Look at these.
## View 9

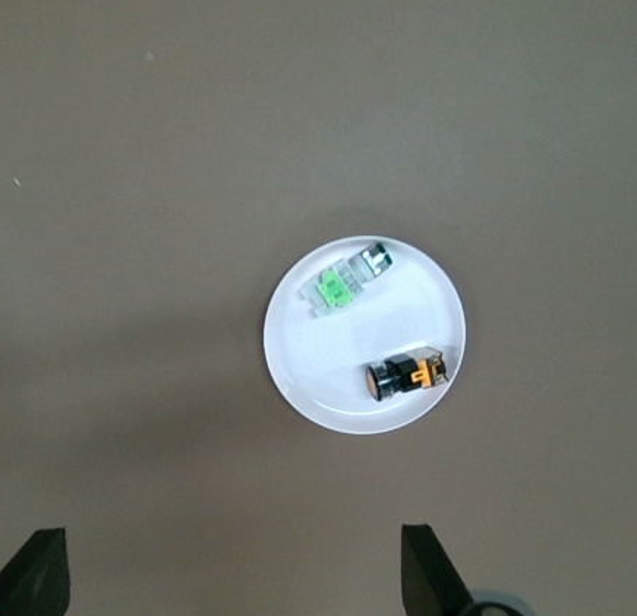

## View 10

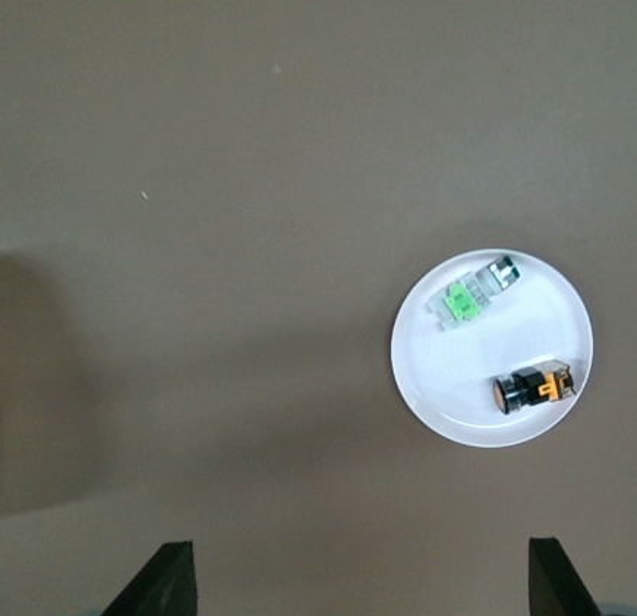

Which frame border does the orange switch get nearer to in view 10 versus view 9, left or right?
Right
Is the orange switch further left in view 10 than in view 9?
No
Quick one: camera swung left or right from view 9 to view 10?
Left
